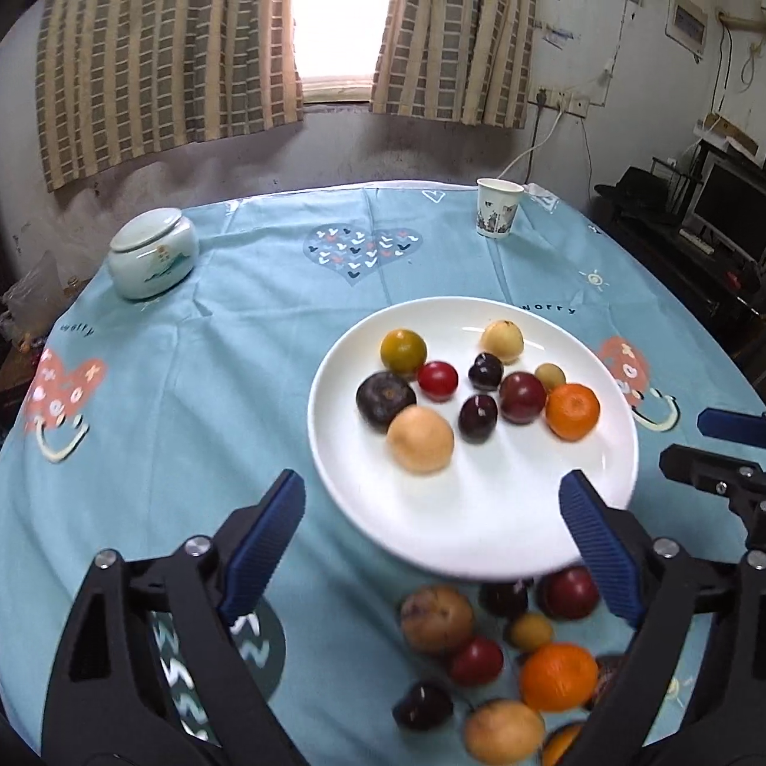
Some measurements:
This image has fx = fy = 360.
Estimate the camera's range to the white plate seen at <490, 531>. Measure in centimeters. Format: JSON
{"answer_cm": 22.6}

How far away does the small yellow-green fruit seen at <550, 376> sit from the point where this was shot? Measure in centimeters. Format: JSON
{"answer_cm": 29.8}

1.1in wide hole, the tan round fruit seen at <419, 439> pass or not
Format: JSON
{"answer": false}

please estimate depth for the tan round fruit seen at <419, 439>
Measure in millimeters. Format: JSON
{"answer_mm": 237}

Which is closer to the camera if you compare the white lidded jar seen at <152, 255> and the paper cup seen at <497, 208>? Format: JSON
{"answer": "white lidded jar"}

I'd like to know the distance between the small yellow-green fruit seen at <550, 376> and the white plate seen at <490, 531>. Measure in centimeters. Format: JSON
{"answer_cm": 14.1}

